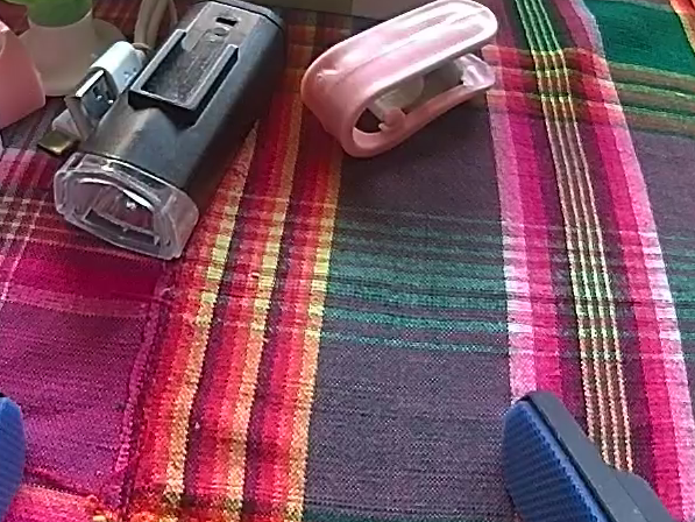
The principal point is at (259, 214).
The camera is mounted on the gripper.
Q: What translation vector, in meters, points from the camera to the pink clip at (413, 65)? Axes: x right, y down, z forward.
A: [0.033, -0.032, 0.148]
